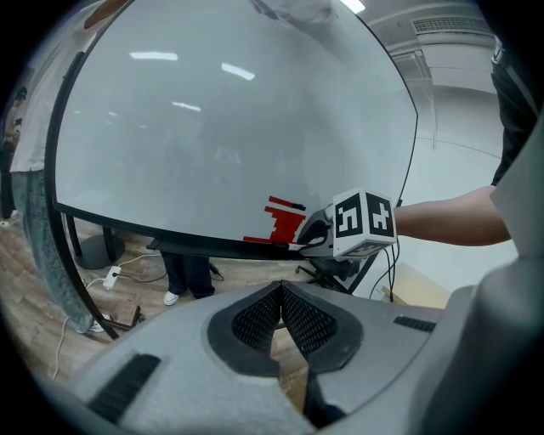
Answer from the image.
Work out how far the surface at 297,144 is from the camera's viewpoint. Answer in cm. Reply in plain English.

The surface at 297,144 has a depth from the camera of 22.9cm.

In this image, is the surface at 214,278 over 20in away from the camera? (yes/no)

Yes

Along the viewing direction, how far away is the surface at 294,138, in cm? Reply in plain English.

The surface at 294,138 is at a depth of 22.3cm.

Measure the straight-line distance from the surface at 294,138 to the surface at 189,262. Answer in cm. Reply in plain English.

Between the surface at 294,138 and the surface at 189,262, the distance is 85.5cm.

